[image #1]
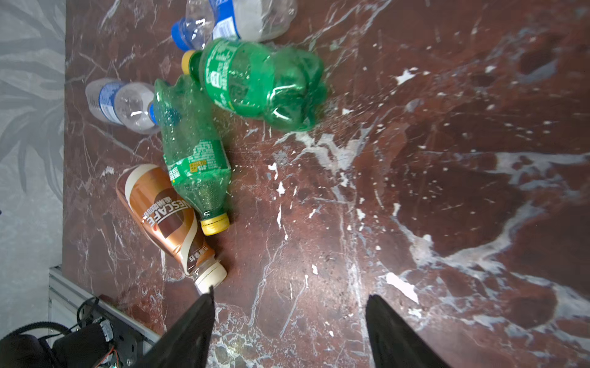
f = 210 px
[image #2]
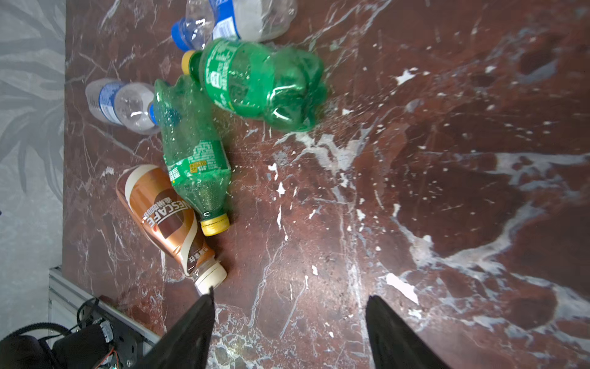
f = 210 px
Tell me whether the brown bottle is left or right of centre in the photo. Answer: left
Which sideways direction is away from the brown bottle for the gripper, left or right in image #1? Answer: right
